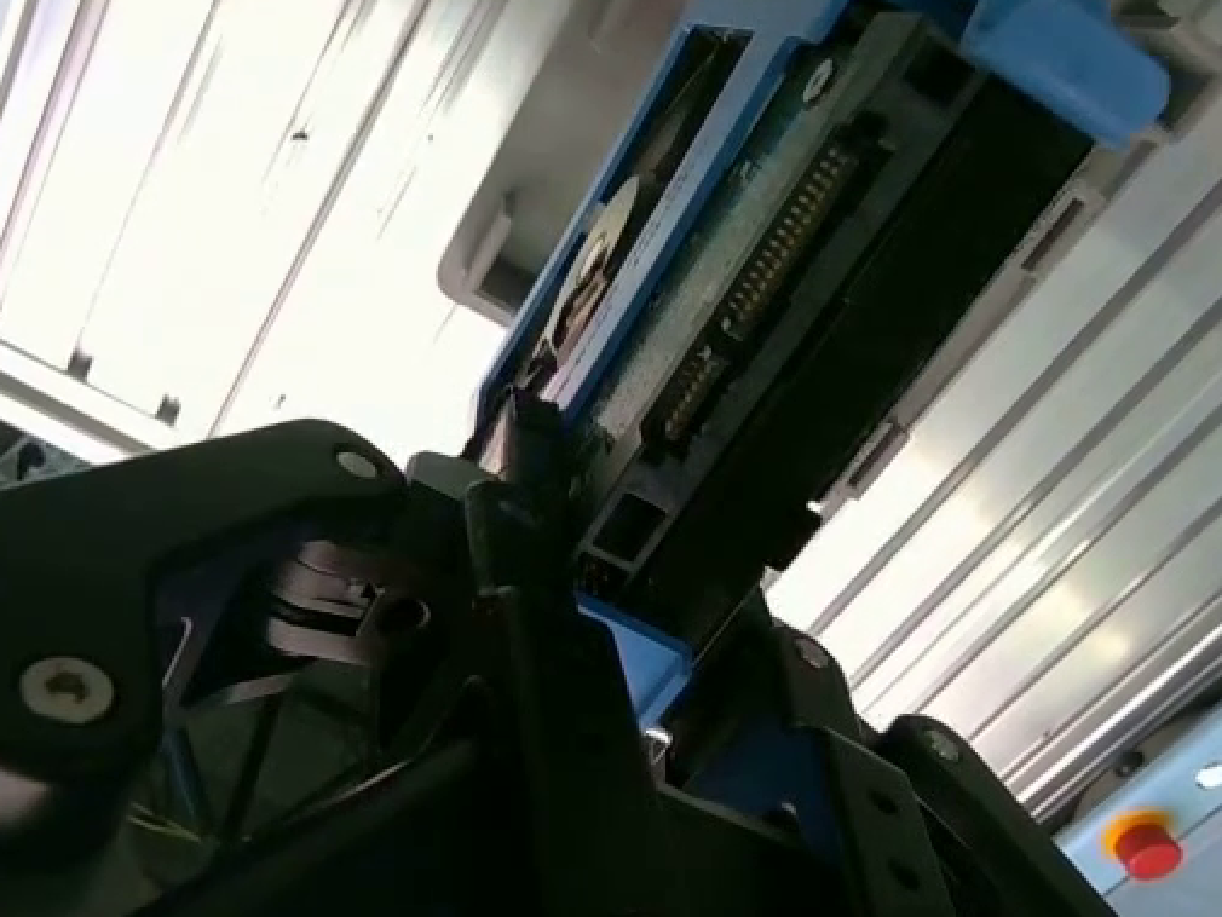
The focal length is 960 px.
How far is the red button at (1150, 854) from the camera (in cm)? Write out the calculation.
Real span ~ 3.0 cm
Endpoints: (1128, 827), (1166, 874)
Span in the image = sqrt((1166 - 1128)**2 + (874 - 827)**2) = 60 px
Distance = focal length * real span / span in the image = 960 * 3.0 / 60 = 48.0 cm
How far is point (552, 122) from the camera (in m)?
0.356
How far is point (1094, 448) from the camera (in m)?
0.434
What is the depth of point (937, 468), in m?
0.439
